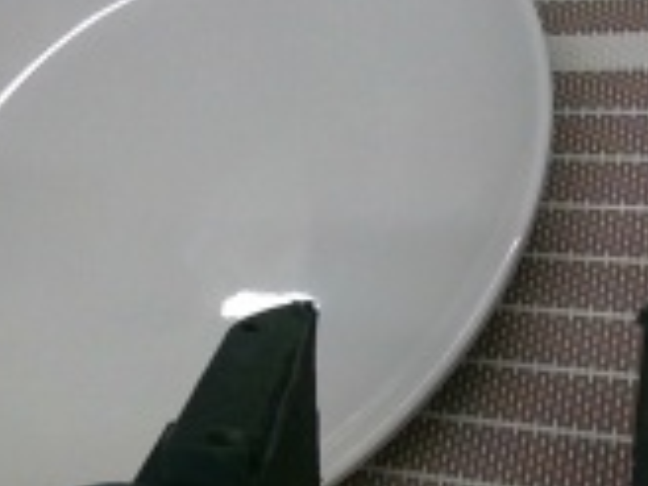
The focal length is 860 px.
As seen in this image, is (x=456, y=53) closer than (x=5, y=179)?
Yes

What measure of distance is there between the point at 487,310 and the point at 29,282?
0.129 meters

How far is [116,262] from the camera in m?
0.224

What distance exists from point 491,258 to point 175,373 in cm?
7.9

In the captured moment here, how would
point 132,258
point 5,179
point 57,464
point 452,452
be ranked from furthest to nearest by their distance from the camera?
point 5,179 > point 132,258 > point 57,464 > point 452,452

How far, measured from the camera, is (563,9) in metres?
0.212

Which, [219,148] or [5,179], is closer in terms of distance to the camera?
[219,148]

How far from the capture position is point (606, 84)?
0.196 meters

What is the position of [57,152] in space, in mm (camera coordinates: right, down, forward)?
(-74, -25, 253)

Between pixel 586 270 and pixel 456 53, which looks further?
pixel 456 53

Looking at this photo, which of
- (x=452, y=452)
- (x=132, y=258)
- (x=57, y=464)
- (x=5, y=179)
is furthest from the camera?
(x=5, y=179)

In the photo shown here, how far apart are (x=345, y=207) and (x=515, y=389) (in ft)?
0.201

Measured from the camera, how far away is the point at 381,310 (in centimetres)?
18.4

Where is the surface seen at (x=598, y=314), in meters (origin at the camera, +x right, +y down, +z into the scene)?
(0.056, 0.014, 0.169)

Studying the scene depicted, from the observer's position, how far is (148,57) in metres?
0.258

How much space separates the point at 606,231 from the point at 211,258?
9.3cm

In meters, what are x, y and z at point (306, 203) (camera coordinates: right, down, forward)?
(-0.004, -0.009, 0.209)

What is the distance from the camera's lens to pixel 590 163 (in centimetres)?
18.7

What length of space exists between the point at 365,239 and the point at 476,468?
59mm

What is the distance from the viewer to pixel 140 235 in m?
0.225

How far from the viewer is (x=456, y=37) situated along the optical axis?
0.682ft

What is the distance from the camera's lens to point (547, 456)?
0.522 ft

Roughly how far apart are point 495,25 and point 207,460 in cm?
15.1
